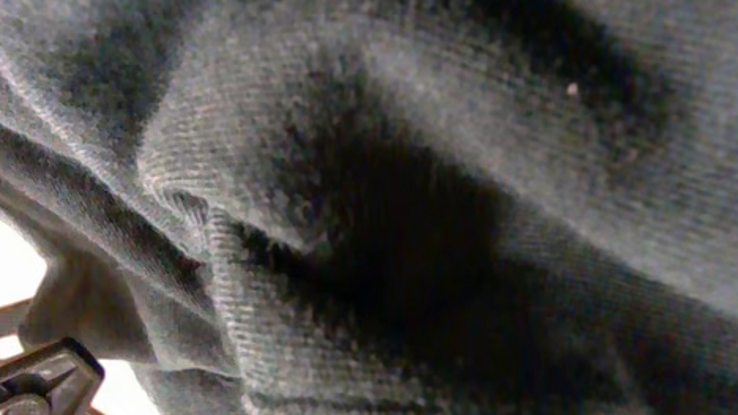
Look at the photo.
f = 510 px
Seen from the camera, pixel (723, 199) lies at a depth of forty-two millimetres.
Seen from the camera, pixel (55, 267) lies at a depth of one hundred thirty-six millimetres.
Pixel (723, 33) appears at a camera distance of forty millimetres.
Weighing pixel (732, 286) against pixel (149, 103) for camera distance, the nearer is pixel (732, 286).
